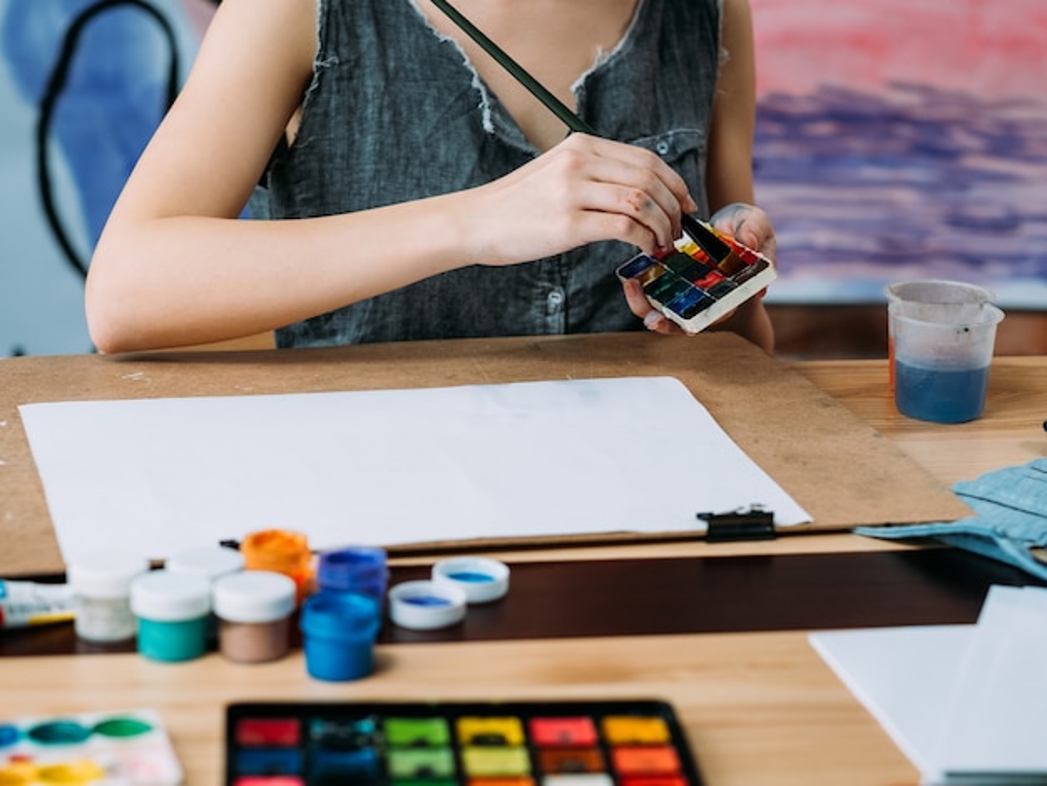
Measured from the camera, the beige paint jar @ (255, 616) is 106 centimeters away.
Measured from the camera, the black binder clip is 123 centimeters away.
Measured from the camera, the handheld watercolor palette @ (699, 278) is 149 centimeters away.
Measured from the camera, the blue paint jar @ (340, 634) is 104 centimeters away.
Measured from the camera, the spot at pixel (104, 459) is 129 centimeters away.
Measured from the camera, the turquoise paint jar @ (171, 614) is 105 centimeters away.
